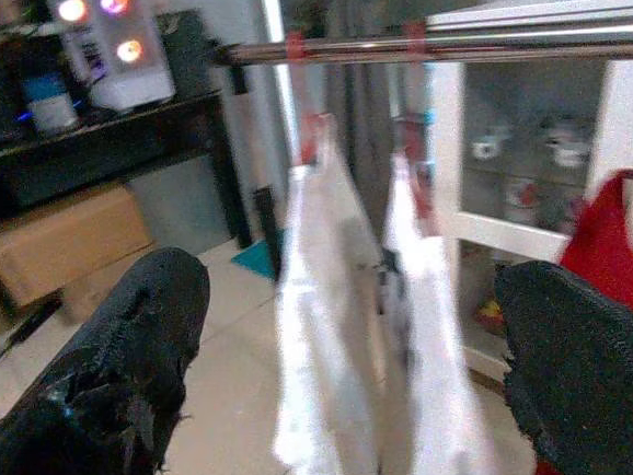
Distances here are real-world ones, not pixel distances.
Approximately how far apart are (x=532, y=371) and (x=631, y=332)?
0.073ft

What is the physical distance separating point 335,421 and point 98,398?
0.36 meters

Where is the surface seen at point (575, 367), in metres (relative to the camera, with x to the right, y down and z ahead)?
(0.044, 0.022, 0.074)

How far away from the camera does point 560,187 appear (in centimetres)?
88.4

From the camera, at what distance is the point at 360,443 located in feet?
1.40

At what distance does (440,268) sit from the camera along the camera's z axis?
0.29 m

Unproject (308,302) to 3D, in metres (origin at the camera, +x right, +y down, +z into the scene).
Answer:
(-0.006, 0.051, 0.348)

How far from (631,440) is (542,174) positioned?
0.96 meters

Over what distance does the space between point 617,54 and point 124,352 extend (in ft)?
0.89

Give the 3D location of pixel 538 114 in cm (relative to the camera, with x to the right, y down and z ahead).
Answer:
(43.6, -24.2, 86.0)

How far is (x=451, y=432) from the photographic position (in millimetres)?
260

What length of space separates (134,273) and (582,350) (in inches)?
3.13

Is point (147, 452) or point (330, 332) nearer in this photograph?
point (147, 452)

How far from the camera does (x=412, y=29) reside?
31.7 centimetres

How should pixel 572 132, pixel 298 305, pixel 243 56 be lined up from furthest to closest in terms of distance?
pixel 572 132
pixel 243 56
pixel 298 305

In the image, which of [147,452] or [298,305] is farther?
[298,305]

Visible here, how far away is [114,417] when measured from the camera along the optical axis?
62 millimetres

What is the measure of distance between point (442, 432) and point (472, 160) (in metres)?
0.78

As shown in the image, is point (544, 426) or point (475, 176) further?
point (475, 176)

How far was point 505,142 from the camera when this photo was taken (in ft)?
3.09

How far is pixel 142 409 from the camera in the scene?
6.8cm

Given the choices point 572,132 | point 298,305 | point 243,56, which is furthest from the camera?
point 572,132

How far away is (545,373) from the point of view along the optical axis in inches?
3.21
